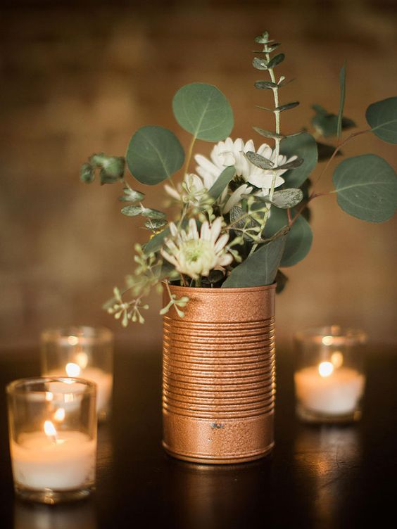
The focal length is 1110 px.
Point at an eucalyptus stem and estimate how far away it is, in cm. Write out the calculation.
Position in the image: (276, 143)
Opposite edges: (251, 252), (266, 43)
Span in pixels = sqrt((266 - 251)^2 + (252 - 43)^2) = 210 px
Actual span ≈ 13.1 cm
Depth = focal length * actual span / span in pixels = 1110 * 13.1 / 210 = 69.2 cm
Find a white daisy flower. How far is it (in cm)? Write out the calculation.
Position in the image: (241, 164)
Opposite edges: (194, 158), (286, 169)
Span in pixels = sqrt((286 - 194)^2 + (169 - 158)^2) = 93 px
Actual span ≈ 6.0 cm
Depth = focal length * actual span / span in pixels = 1110 * 6.0 / 93 = 71.6 cm
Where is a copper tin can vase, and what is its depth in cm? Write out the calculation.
Position in the image: (219, 374)
Opposite edges: (213, 463), (224, 288)
Span in pixels = sqrt((224 - 213)^2 + (463 - 288)^2) = 175 px
Actual span ≈ 11.1 cm
Depth = focal length * actual span / span in pixels = 1110 * 11.1 / 175 = 70.4 cm
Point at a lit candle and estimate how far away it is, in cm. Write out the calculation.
Position in the image: (53, 458)
Opposite edges: (11, 459), (95, 456)
Span in pixels = sqrt((95 - 11)^2 + (459 - 456)^2) = 84 px
Actual span ≈ 4.8 cm
Depth = focal length * actual span / span in pixels = 1110 * 4.8 / 84 = 63.4 cm
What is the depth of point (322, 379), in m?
0.806
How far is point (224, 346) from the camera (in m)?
0.697
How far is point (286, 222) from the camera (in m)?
0.742
